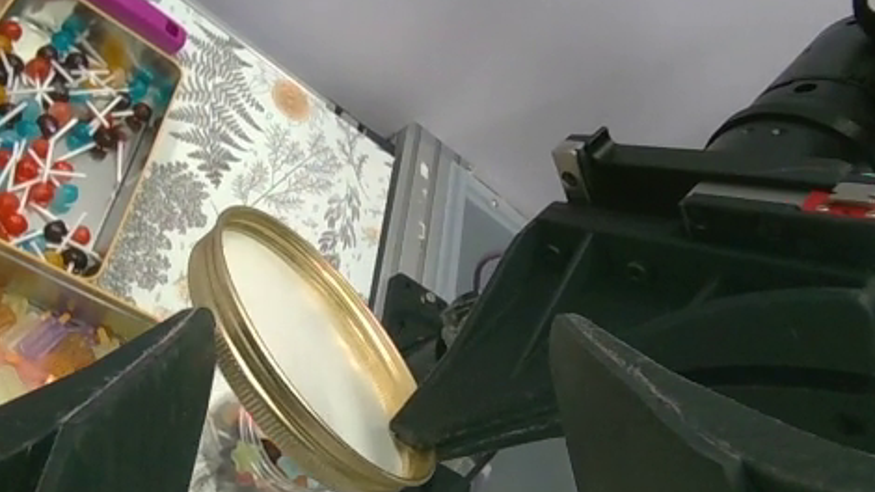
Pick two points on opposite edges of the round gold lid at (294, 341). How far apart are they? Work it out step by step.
Actual size ≈ 7.6 cm
Opposite edges: (212, 232), (403, 487)
Size in pixels = √((403 − 212)² + (487 − 232)²) = 319 px
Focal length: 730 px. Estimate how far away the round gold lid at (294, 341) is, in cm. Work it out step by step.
Depth = focal length × actual size / size in pixels = 730 × 7.6 / 319 = 17.4 cm
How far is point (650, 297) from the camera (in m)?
0.197
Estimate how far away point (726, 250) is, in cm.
18.0
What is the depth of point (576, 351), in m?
0.133
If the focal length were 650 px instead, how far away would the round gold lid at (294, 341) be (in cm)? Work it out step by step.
Depth = focal length × actual size / size in pixels = 650 × 7.6 / 319 = 15.5 cm
